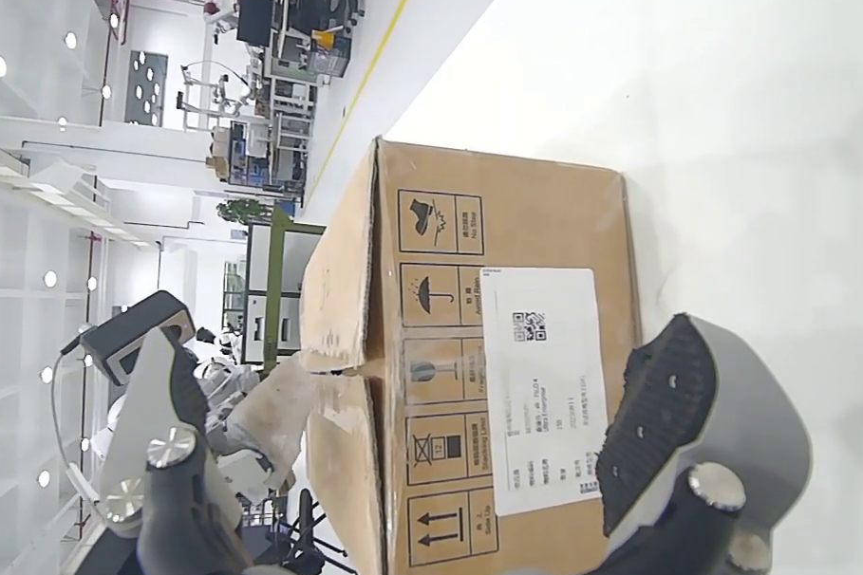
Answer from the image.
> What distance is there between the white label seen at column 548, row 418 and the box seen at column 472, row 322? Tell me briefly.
Around 7.0 cm.
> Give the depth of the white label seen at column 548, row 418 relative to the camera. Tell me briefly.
Around 24.6 cm.
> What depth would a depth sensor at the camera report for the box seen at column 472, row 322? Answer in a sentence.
I'd estimate 23.4 cm.
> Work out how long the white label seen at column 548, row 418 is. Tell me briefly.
Maybe 13.1 cm.
